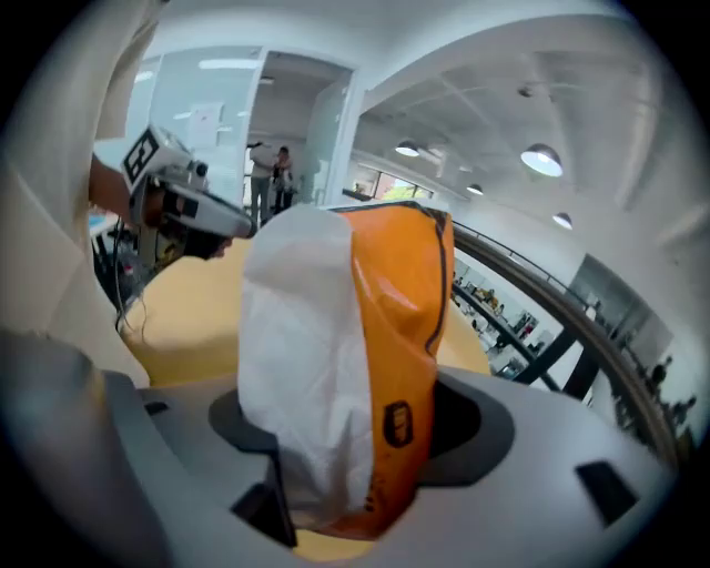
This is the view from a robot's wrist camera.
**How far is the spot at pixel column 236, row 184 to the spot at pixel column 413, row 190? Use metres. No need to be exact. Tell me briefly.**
approx 5.1 meters

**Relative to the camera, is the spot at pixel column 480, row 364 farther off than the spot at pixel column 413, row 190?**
no

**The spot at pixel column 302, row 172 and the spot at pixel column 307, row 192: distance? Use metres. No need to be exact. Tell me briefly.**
Roughly 0.5 meters in a straight line.

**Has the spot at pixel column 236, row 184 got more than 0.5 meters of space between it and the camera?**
yes

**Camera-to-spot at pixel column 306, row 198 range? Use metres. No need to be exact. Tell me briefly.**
About 2.1 meters.

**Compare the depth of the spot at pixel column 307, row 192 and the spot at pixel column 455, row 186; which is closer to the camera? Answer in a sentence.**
The spot at pixel column 307, row 192 is closer.

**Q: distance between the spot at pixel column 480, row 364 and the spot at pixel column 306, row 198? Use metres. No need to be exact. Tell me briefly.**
Around 2.5 meters.

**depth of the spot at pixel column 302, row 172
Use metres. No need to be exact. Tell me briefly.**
Roughly 2.2 meters from the viewpoint.

